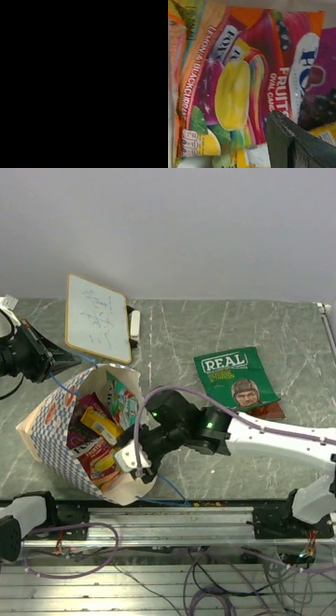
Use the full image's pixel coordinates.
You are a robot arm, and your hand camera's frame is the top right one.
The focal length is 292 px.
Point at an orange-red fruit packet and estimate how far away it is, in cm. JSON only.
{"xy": [236, 78], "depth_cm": 21.6}
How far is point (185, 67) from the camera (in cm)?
19.3
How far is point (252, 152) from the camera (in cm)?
26.2
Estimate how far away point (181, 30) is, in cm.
18.4
